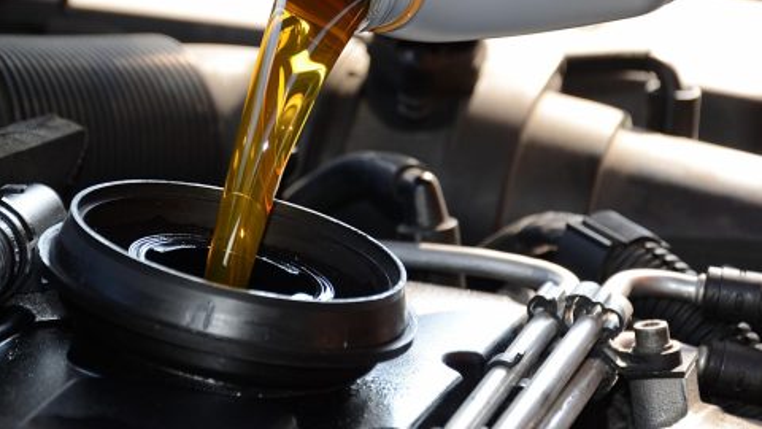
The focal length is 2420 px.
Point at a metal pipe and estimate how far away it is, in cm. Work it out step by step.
Location: (481, 264)
Edges: (381, 242), (577, 278)
Span in the image = sqrt((577 - 381)^2 + (278 - 242)^2) = 199 px
Actual span ≈ 7.1 cm
Depth = focal length * actual span / span in the image = 2420 * 7.1 / 199 = 86.3 cm
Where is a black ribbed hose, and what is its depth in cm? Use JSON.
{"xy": [116, 102], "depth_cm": 96.8}
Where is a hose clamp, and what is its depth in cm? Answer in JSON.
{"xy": [5, 220], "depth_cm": 76.3}
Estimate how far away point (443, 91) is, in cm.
103.2
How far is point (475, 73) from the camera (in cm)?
103.6
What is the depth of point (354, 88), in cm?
105.1
